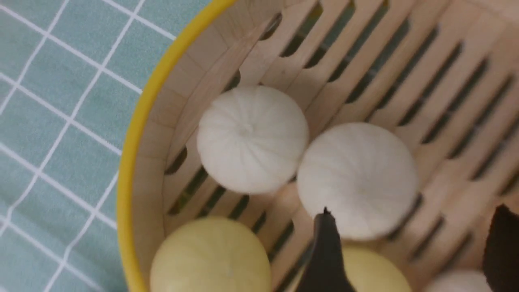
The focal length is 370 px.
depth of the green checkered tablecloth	24 centimeters
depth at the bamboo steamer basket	18 centimeters
